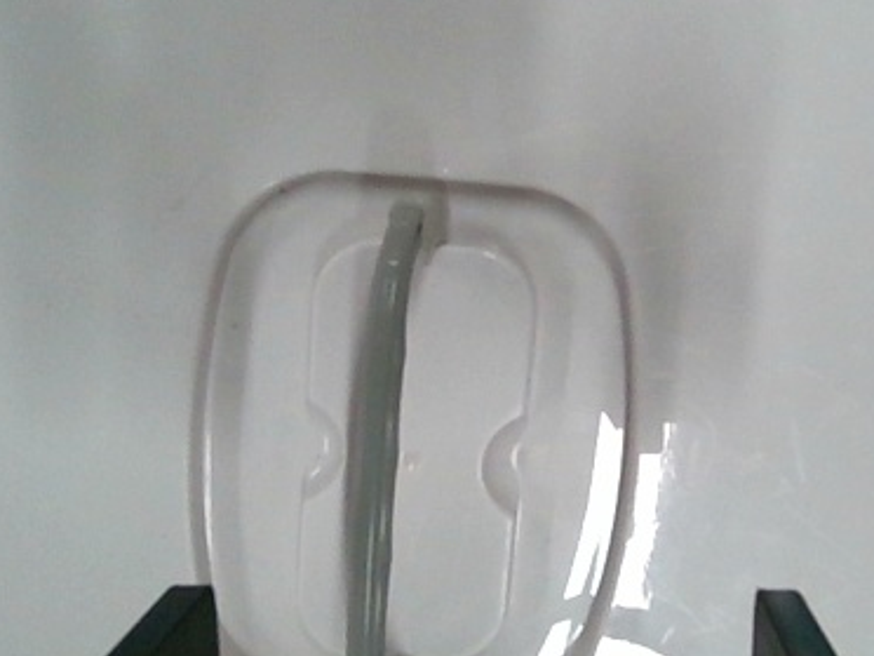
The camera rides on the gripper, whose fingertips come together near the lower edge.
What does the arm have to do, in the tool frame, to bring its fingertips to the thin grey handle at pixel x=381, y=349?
left by 1.0 inches, up by 1.9 inches and forward by 1.4 inches
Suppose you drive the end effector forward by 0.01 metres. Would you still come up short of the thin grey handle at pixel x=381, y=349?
yep
